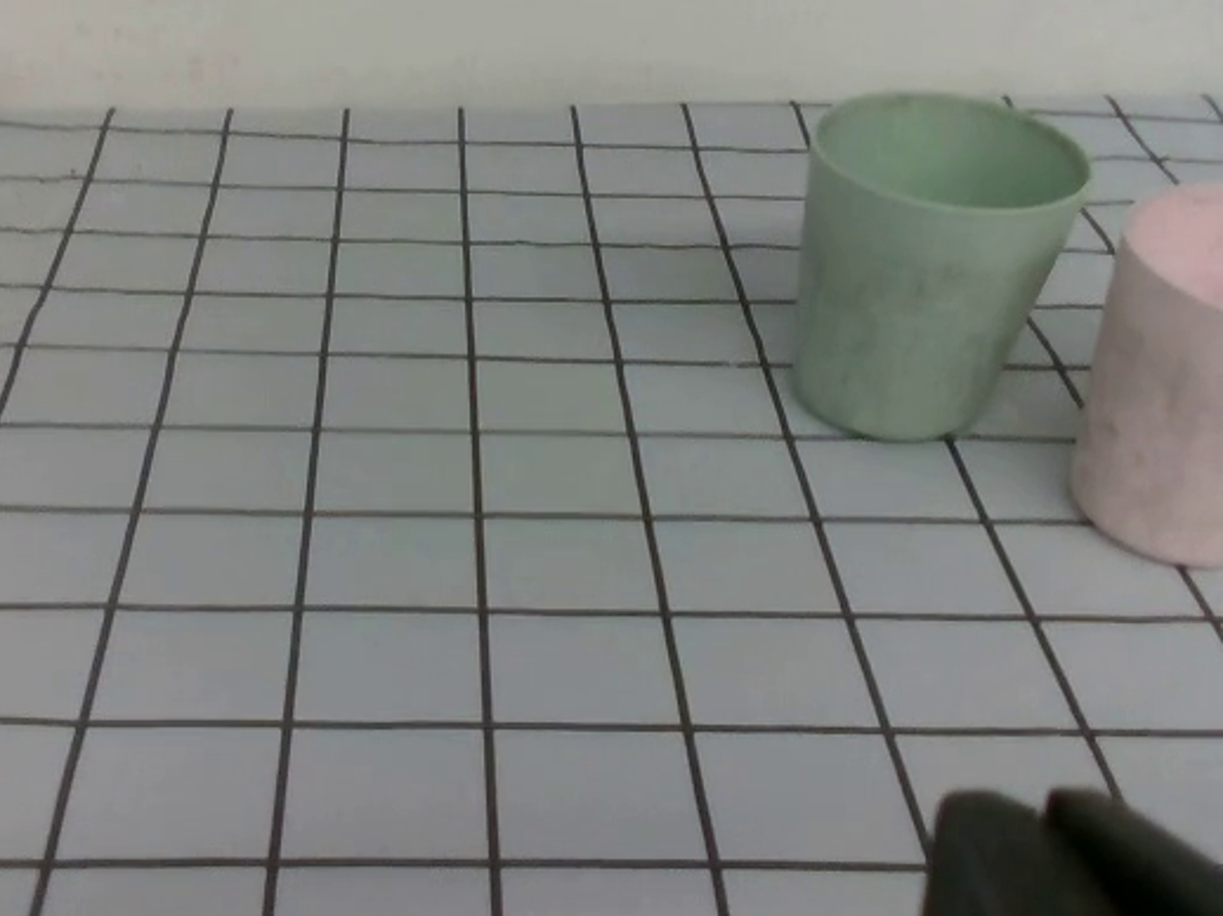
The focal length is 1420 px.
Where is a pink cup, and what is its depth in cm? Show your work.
Position in the image: (1165, 376)
Edges: (1147, 199), (1147, 555)
Size in pixels = 555 - 199 = 356 px
Real size ≈ 9.0 cm
Depth = focal length * real size / size in pixels = 1420 * 9.0 / 356 = 35.9 cm
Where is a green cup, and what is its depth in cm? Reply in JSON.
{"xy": [938, 263], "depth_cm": 35.9}
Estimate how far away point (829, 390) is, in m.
0.398
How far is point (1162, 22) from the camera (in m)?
0.559
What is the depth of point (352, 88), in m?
0.536
